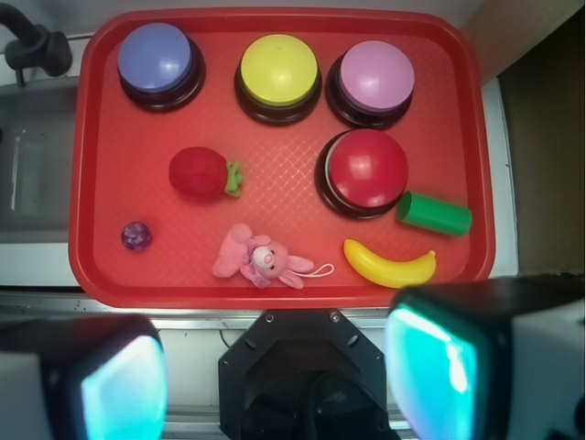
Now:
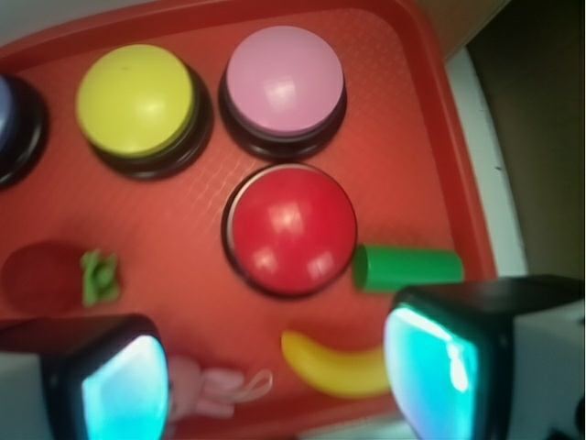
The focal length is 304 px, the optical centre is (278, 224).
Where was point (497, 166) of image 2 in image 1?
[506, 163]
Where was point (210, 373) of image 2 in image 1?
[293, 257]
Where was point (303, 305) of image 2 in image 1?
[360, 226]
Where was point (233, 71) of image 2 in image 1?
[345, 63]
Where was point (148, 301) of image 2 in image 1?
[258, 203]
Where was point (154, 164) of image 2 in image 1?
[282, 113]
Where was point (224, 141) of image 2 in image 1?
[325, 109]
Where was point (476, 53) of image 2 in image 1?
[504, 83]
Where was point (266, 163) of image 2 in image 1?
[350, 128]
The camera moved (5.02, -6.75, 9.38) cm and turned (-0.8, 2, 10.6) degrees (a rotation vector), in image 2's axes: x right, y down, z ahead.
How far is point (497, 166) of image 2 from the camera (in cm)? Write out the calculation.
In image 1: (506, 163)
Lens distortion: too large to triangulate
Depth by eye ≈ 21.6 cm
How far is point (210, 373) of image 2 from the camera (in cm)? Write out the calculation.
In image 1: (293, 257)
Lens distortion: small
With the camera's turn undone = (293, 257) rotated by (0.8, -2, -10.6) degrees = (288, 250)
Disparity in y = 250 - 373 = -123 px
Pixels from centre = 250 - 224 = 26 px
Depth = (focal length · move down - pixels from centre · move ahead) / disparity = (304 · (-6.75) - 26 · 9.38) / (-123) = (-2052 - 243.88) / (-123) = -2295.88 / (-123) = 18.7 cm
